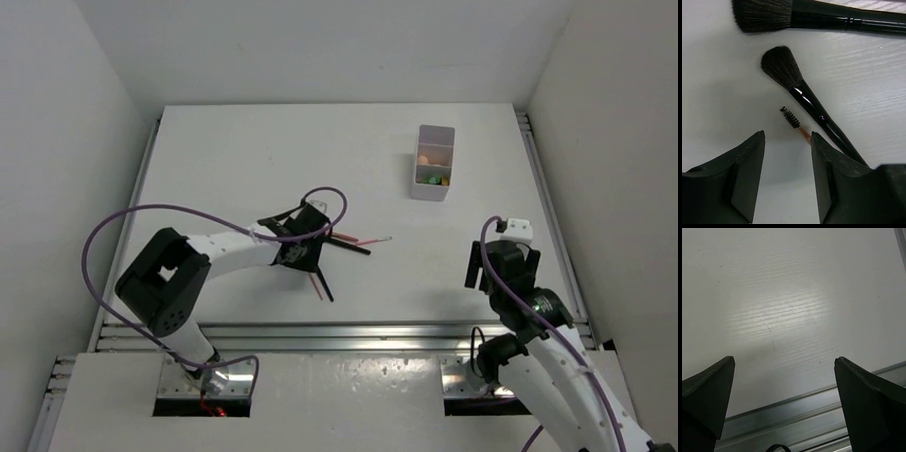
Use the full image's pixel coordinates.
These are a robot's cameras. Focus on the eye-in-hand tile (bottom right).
### Is the metal rail at x=799, y=410 on the gripper's right or left side? Tell me briefly.
Right.

### Give me the range from the camera to the metal rail at x=799, y=410. Roughly is fine. Tell me briefly.
Roughly 0.27 metres from the viewpoint.

